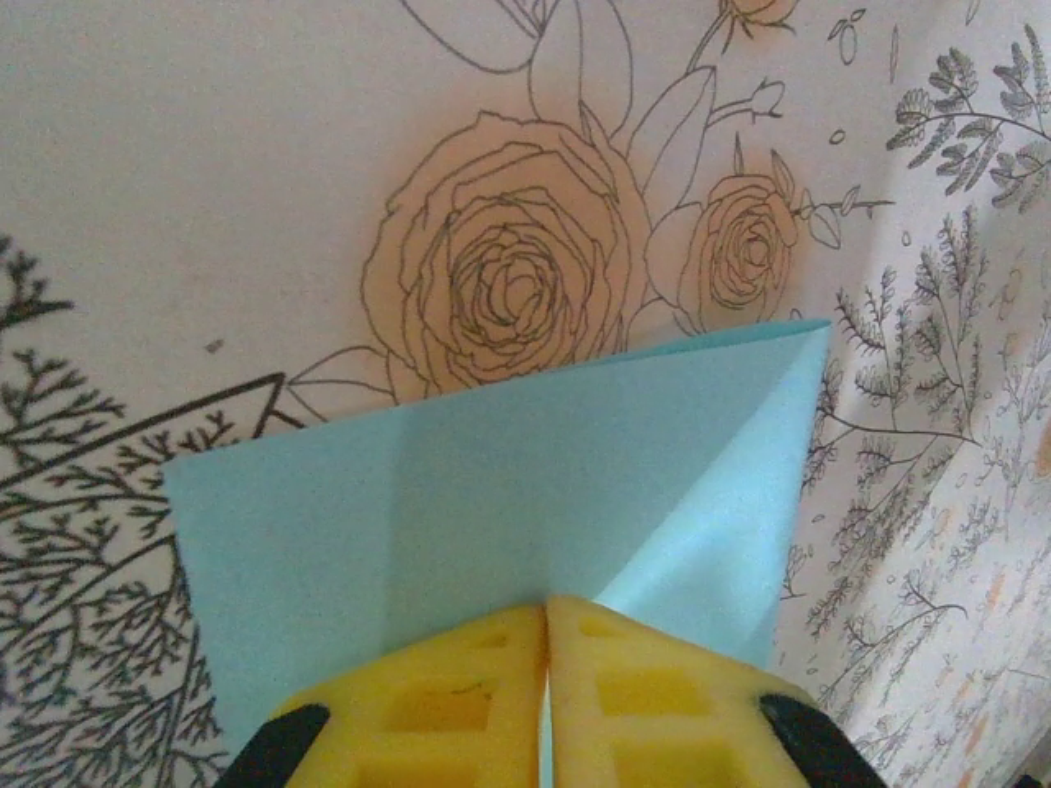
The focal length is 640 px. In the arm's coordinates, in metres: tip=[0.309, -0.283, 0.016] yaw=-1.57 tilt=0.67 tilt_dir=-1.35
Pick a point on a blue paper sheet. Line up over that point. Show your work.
Blue paper sheet: at (629, 480)
Going straight down, the gripper lands at: (541, 627)
Gap right in the image ≈ 0.014 m
Gap up in the image ≈ 0.021 m
Image right, in the arm's axes = (cos(yaw), sin(yaw)) = (cos(-1.57), sin(-1.57)) = (0.001, -1.000)
Image up, in the arm's axes = (-sin(yaw), cos(yaw)) = (1.000, 0.001)
Move = gap right · image right + gap up · image up = 0.014 · (0.001, -1.000) + 0.021 · (1.000, 0.001) = (0.021, -0.014) m
Target = tip + move = (0.309, -0.283) + (0.021, -0.014) = (0.330, -0.297) m
Length of the move = √(0.021² + (-0.014)²) = 0.025 m
Lined up before moving (within 0.02 m)? 0.025 ≥ 0.02, so no
